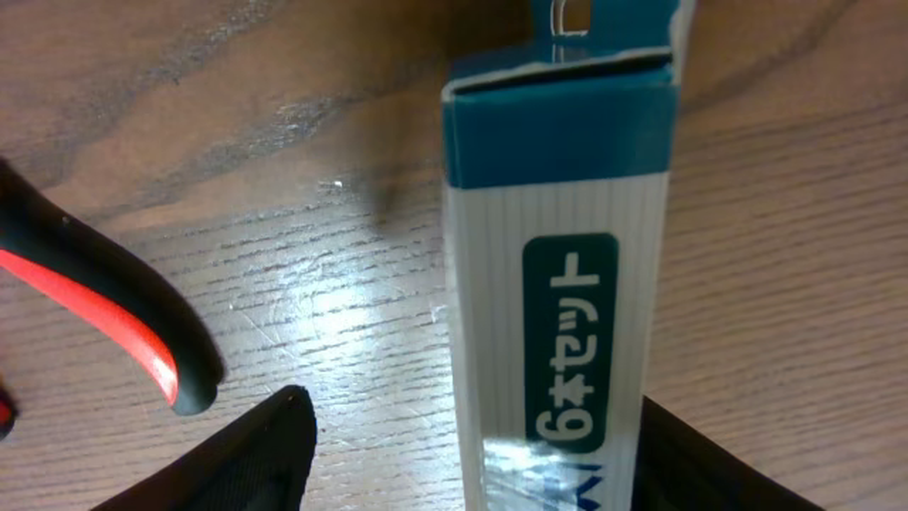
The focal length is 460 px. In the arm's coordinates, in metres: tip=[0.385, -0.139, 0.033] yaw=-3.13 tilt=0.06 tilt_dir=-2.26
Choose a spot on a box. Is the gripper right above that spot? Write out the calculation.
Box: pixel (562, 256)
Going straight down, the gripper lands at: (444, 318)
Error right in the picture ≈ 0.010 m
Error up in the picture ≈ 0.052 m
Picture right, in the arm's axes = (cos(yaw), sin(yaw)) = (cos(-3.13), sin(-3.13)) = (-1.000, -0.012)
Picture up, in the arm's axes = (-sin(yaw), cos(yaw)) = (0.012, -1.000)
Move = error right × picture right + error up × picture up = 0.010 × (-1.000, -0.012) + 0.052 × (0.012, -1.000) = (-0.009, -0.052) m
New position = tip + move = (0.385, -0.139) + (-0.009, -0.052) = (0.376, -0.191) m
Distance to move = √((-0.009)² + (-0.052)²) = 0.053 m
Lined up (within 0.02 m)? 0.053 ≥ 0.02, so no
